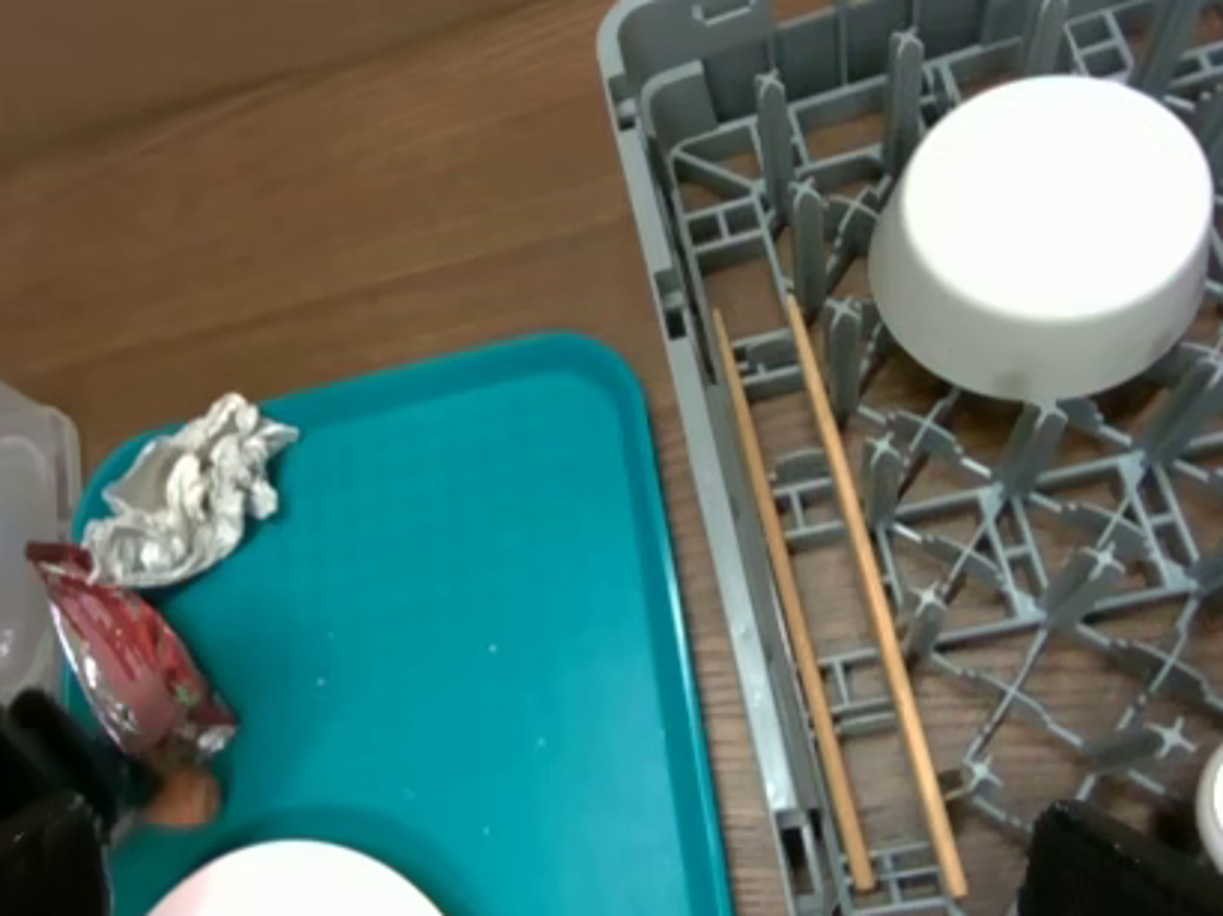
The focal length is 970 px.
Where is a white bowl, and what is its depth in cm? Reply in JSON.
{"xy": [1036, 252], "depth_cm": 32.5}
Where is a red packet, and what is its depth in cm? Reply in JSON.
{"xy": [162, 711], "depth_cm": 42.8}
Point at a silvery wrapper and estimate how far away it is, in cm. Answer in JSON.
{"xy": [189, 496], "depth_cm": 46.2}
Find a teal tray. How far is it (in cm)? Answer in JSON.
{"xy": [434, 631], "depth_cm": 43.9}
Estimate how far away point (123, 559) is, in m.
0.46
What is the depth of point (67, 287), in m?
0.58
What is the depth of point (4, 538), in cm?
46.6
